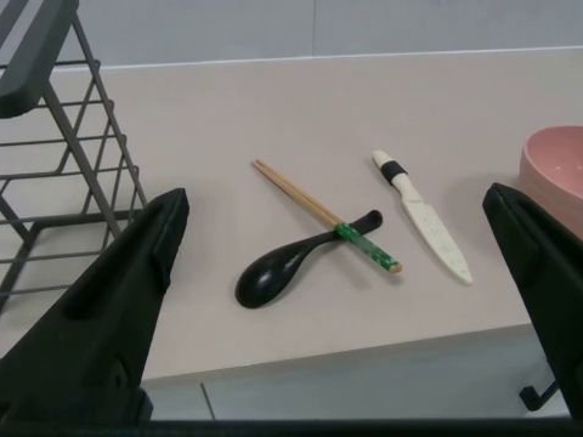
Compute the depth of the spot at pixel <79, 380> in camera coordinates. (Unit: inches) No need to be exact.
Looks like 3 inches.

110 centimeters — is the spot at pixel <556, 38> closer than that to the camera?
yes

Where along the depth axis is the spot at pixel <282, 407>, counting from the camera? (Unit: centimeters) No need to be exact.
37 centimeters or so.

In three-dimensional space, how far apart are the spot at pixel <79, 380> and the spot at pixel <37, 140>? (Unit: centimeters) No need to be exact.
They're about 55 centimeters apart.

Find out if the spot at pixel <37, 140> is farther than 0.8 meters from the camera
no

